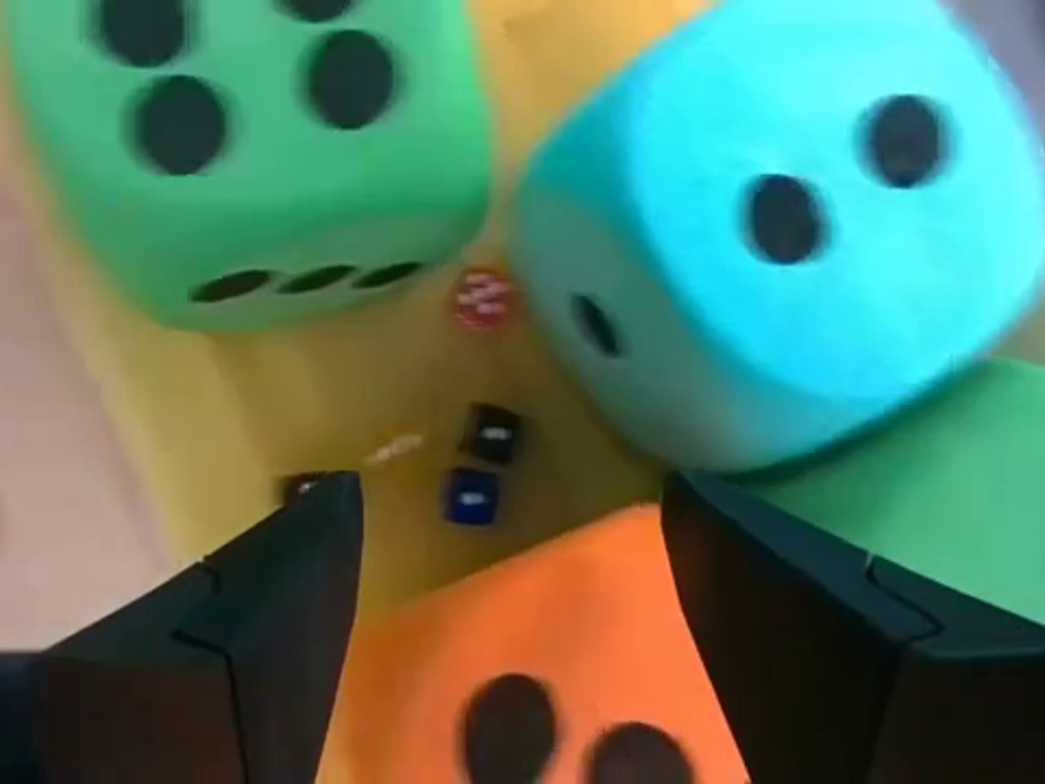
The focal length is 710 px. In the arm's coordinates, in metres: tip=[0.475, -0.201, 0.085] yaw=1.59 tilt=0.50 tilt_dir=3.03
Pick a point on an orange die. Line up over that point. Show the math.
Orange die: pixel (532, 656)
Where the gripper would land: (485, 501)
Error right in the picture ≈ 0.001 m
Error up in the picture ≈ -0.023 m
Picture right, in the arm's axes = (cos(yaw), sin(yaw)) = (cos(1.59), sin(1.59)) = (-0.019, 1.000)
Picture up, in the arm's axes = (-sin(yaw), cos(yaw)) = (-1.000, -0.019)
Move = error right × picture right + error up × picture up = 0.001 × (-0.019, 1.000) + (-0.023) × (-1.000, -0.019) = (0.023, 0.001) m
Goal = tip + move = (0.475, -0.201) + (0.023, 0.001) = (0.498, -0.200) m
Length of the move = √(0.023² + 0.001²) = 0.023 m
Lined up before the move (within 0.02 m)? 0.023 ≥ 0.02, so no
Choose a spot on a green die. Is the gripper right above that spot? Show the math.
Green die: pixel (260, 140)
Where the gripper would land: (485, 501)
Error right in the picture ≈ -0.045 m
Error up in the picture ≈ 0.059 m
Picture right, in the arm's axes = (cos(yaw), sin(yaw)) = (cos(1.59), sin(1.59)) = (-0.019, 1.000)
Picture up, in the arm's axes = (-sin(yaw), cos(yaw)) = (-1.000, -0.019)
Move = error right × picture right + error up × picture up = -0.045 × (-0.019, 1.000) + 0.059 × (-1.000, -0.019) = (-0.058, -0.046) m
Goal = tip + move = (0.475, -0.201) + (-0.058, -0.046) = (0.417, -0.247) m
Length of the move = √((-0.058)² + (-0.046)²) = 0.074 m
Lined up (within 0.02 m)? 0.074 ≥ 0.02, so no
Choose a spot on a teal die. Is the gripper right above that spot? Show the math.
Teal die: pixel (782, 242)
Where the gripper would land: (485, 501)
Error right in the picture ≈ 0.045 m
Error up in the picture ≈ 0.046 m
Picture right, in the arm's axes = (cos(yaw), sin(yaw)) = (cos(1.59), sin(1.59)) = (-0.019, 1.000)
Picture up, in the arm's axes = (-sin(yaw), cos(yaw)) = (-1.000, -0.019)
Move = error right × picture right + error up × picture up = 0.045 × (-0.019, 1.000) + 0.046 × (-1.000, -0.019) = (-0.047, 0.044) m
Goal = tip + move = (0.475, -0.201) + (-0.047, 0.044) = (0.428, -0.157) m
Length of the move = √((-0.047)² + 0.044²) = 0.064 m
Lined up (within 0.02 m)? 0.064 ≥ 0.02, so no
